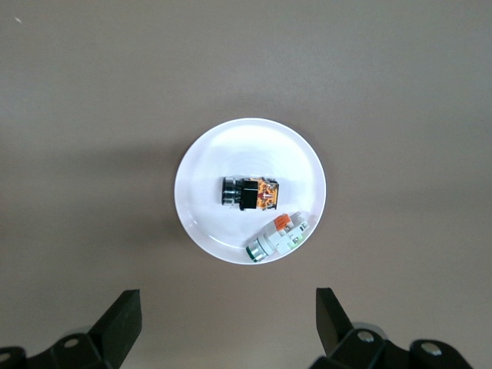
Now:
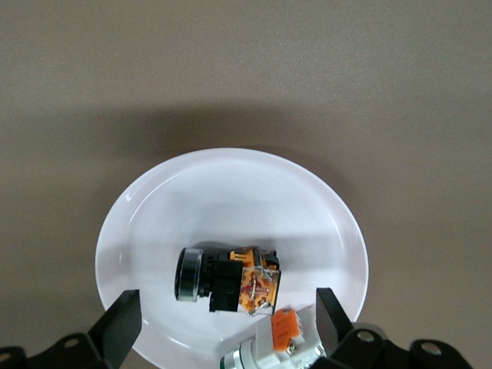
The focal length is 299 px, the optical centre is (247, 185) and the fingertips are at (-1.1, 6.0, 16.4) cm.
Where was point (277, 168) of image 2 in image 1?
[276, 130]
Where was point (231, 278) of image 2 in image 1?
[252, 190]
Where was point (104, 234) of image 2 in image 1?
[179, 172]
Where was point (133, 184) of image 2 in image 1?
[194, 143]
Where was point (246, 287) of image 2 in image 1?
[260, 194]
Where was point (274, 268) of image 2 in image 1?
[274, 184]
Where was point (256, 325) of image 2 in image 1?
[265, 227]
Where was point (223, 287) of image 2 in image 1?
[248, 195]
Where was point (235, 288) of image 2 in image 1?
[254, 195]
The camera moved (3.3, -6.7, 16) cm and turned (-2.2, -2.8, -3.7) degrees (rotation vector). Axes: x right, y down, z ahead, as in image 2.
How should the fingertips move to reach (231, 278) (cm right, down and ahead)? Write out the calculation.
Same point in image 1: (252, 190)
Lens distortion: small
Without the rotation = (252, 190) rotated by (2.2, 2.8, 3.7) degrees = (267, 179)
Shift in y = 179 - 278 = -99 px
Pixels from centre = 179 - 185 = -6 px
Depth = (focal length * move down - pixels from centre * move ahead) / shift = (299 * (-6.7) - (-6) * 16) / (-99) = (-2003.3 - (-96)) / (-99) = -1907.3 / (-99) = 19.3 cm
Right of the camera = (x - centre x) * depth / focal length = (231 - 247) * 19.3 / 299 = -1.0 cm
Down from the camera = (y - centre y) * depth / focal length = (278 - 185) * 19.3 / 299 = 6.0 cm
From the fingertips = (right, down, depth) - fingertips = (-1.0, 6.0, 19.3) - (-1.1, 6.0, 16.4) = (0.1, 0.0, 2.9) cm
Between the fingers? no
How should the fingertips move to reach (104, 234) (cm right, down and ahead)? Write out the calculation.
Same point in image 1: (179, 172)
Lens distortion: small
Without the rotation = (179, 172) rotated by (2.2, 2.8, 3.7) degrees = (195, 157)
Shift in x = 195 - 104 = 91 px
Pixels from centre = 195 - 247 = -52 px
Depth = (focal length * move right - pixels from centre * move ahead) / shift = (299 * 3.3 - (-52) * 16) / 91 = (986.7 - (-832)) / 91 = 1818.7 / 91 = 20.0 cm
Right of the camera = (x - centre x) * depth / focal length = (104 - 247) * 20.0 / 299 = -9.6 cm
Down from the camera = (y - centre y) * depth / focal length = (234 - 185) * 20.0 / 299 = 3.3 cm
From the fingertips = (right, down, depth) - fingertips = (-9.6, 3.3, 20.0) - (-1.1, 6.0, 16.4) = (-8.5, -2.7, 3.6) cm
Between the fingers? no
